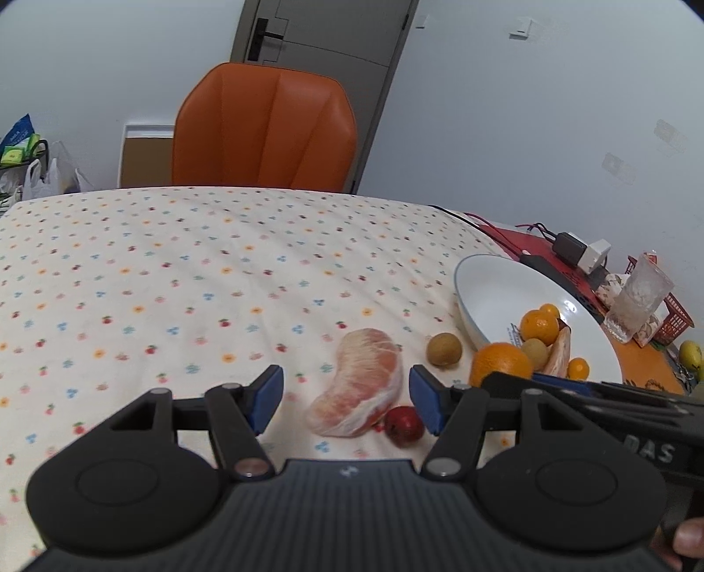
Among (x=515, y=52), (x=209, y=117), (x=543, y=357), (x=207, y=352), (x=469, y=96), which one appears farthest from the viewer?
(x=469, y=96)

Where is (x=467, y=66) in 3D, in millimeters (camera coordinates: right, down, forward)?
(504, -959, 1069)

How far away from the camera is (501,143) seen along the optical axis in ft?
3.246

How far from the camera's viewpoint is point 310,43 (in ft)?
4.306

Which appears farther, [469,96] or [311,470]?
[469,96]

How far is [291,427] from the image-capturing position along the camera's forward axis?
0.563 ft

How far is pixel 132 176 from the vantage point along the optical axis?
1320 millimetres

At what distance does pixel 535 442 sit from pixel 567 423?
0.021m

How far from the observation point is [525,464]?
0.054m

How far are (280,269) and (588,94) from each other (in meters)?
1.021

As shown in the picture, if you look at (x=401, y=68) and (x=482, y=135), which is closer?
(x=482, y=135)

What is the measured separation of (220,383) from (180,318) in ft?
0.204

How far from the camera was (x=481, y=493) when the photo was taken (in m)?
0.049

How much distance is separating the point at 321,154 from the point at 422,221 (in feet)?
1.556

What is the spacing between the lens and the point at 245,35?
3.840ft

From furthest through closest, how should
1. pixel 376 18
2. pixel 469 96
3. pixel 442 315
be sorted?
pixel 376 18, pixel 469 96, pixel 442 315

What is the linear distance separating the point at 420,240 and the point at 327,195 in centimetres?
14.9

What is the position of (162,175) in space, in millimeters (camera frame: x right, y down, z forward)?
(-943, -601, 1388)

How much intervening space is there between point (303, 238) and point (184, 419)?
0.880 feet

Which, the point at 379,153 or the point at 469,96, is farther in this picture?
the point at 379,153

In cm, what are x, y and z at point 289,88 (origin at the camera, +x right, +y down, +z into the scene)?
(-16.0, -56.3, 76.2)

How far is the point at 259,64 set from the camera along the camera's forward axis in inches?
51.39

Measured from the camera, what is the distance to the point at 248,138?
31.06 inches
